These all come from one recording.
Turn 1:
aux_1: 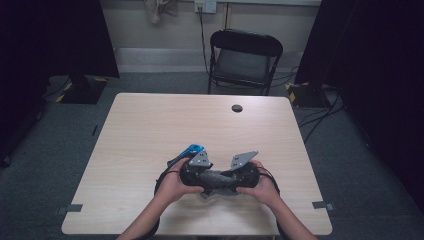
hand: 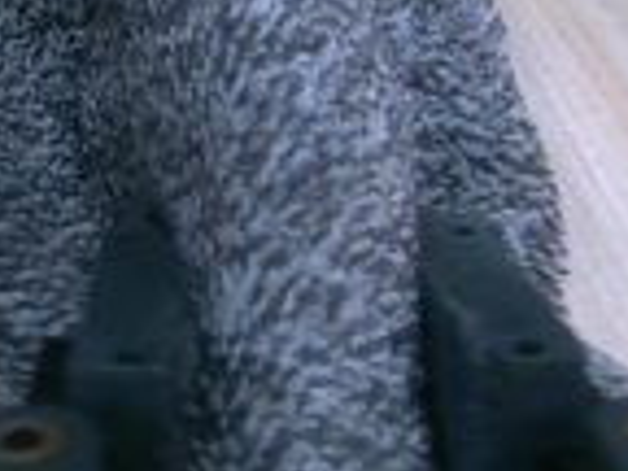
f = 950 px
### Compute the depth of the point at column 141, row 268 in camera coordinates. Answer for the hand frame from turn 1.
approx. 82 mm

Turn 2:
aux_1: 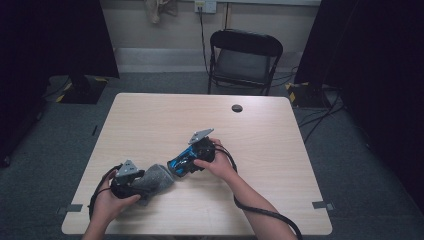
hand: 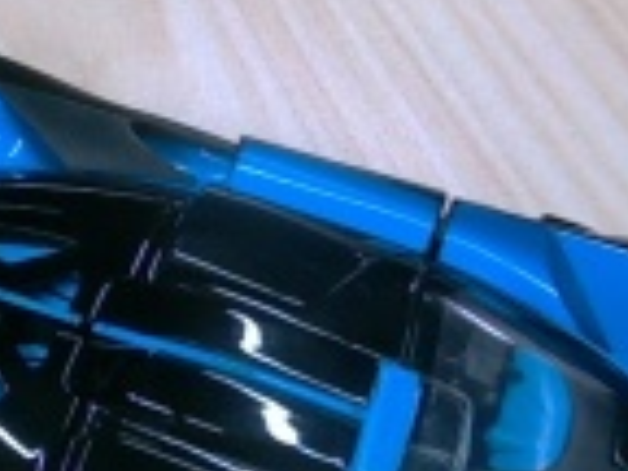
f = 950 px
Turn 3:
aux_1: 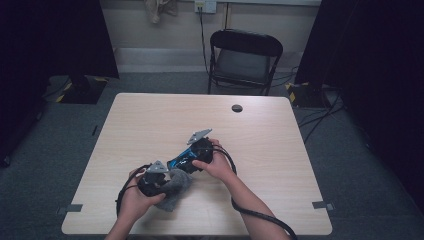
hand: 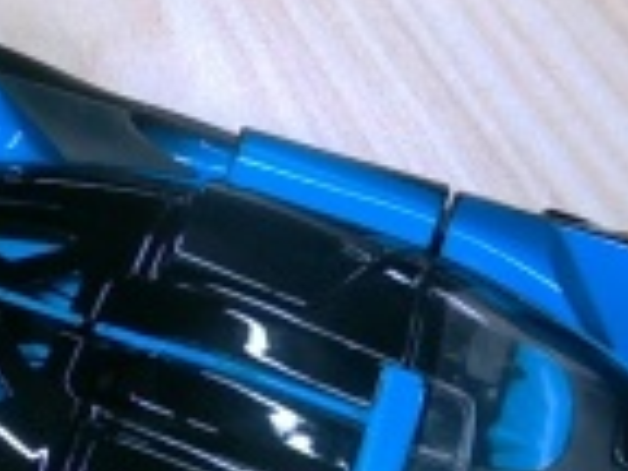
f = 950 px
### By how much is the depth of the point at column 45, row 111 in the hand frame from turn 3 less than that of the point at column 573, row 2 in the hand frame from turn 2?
54 mm

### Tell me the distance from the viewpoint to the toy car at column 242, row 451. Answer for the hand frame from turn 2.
approx. 87 mm

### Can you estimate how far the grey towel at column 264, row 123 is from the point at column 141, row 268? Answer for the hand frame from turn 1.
approx. 16 mm

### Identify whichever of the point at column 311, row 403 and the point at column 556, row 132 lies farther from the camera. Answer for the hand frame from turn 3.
the point at column 556, row 132

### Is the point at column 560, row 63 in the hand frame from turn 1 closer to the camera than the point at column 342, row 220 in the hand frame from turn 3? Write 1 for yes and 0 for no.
0

